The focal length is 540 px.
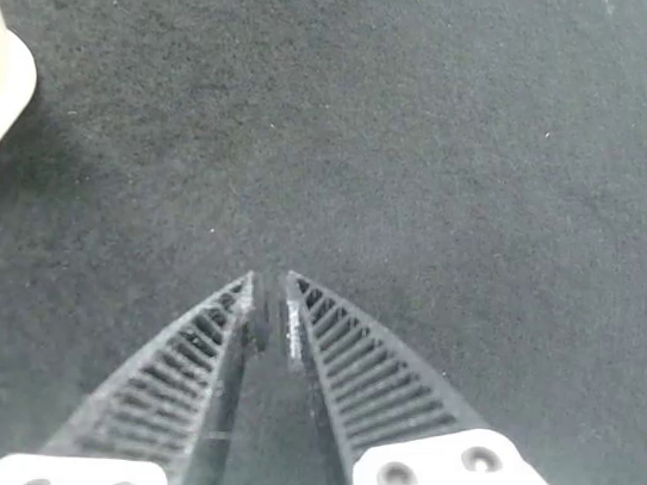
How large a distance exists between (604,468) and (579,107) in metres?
0.143

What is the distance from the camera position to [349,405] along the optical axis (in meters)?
0.095

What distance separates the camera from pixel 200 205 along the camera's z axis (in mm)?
169

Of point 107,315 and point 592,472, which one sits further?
point 592,472

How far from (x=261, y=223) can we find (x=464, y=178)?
8.2 cm

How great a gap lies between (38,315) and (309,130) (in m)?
0.103

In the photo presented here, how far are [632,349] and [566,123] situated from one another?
0.094m

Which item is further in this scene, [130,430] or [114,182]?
[114,182]

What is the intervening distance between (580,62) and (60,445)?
0.824ft

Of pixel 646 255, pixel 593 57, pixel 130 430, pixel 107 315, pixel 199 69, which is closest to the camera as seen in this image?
pixel 130 430

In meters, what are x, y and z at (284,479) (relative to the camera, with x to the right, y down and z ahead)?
(-0.011, 0.067, 0.156)

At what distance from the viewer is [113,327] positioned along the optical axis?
15.2cm

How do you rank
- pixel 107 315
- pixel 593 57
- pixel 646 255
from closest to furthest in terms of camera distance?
1. pixel 107 315
2. pixel 646 255
3. pixel 593 57

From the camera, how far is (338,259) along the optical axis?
0.590 feet

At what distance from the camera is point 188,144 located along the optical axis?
174 millimetres

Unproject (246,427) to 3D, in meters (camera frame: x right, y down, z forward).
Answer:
(-0.022, 0.052, 0.156)

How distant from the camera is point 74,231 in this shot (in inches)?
6.11

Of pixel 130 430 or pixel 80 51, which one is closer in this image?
pixel 130 430

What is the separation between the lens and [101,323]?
0.496 feet

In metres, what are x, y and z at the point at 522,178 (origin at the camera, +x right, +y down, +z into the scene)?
(0.078, -0.025, 0.215)

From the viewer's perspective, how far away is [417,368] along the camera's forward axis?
0.100 metres

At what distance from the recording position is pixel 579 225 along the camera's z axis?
21.8cm
